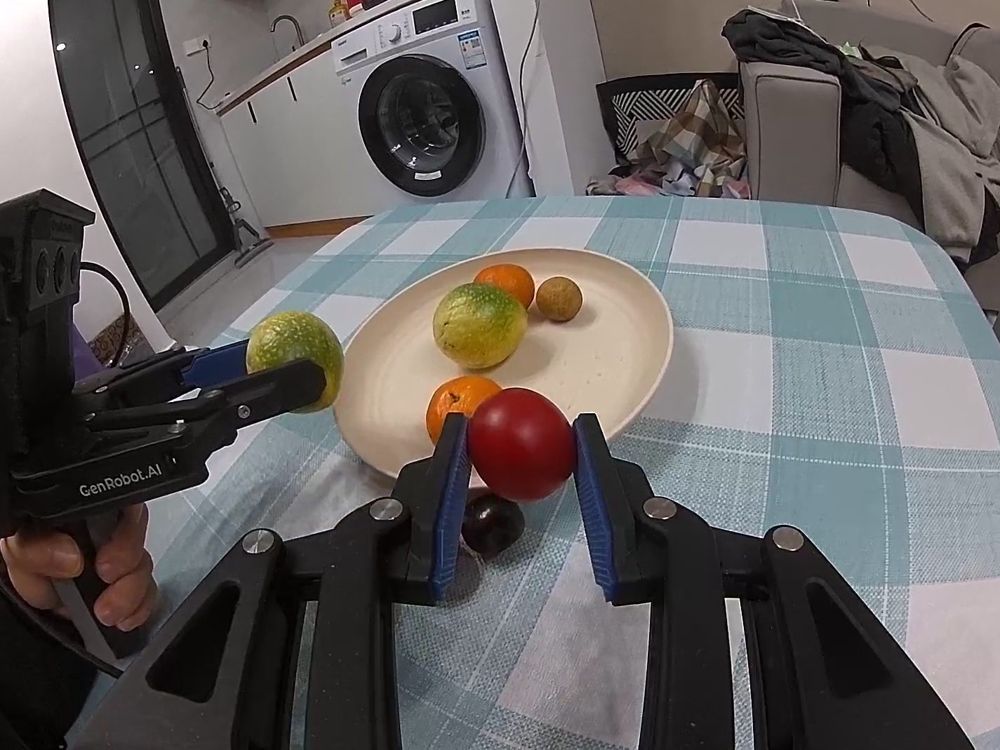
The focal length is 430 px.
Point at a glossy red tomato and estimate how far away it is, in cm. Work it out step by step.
Pixel: (521, 440)
Opposite edges: (486, 398), (554, 489)
Span in the image = sqrt((554 - 486)^2 + (489 - 398)^2) = 114 px
Real span ≈ 3.0 cm
Distance from the camera = focal length * real span / span in the image = 430 * 3.0 / 114 = 11.3 cm
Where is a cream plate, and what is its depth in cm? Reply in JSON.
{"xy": [603, 362], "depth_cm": 23.5}
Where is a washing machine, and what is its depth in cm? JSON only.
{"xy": [423, 74], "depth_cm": 107.0}
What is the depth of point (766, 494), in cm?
15.2
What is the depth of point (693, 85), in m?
1.246
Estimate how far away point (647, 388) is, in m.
0.187
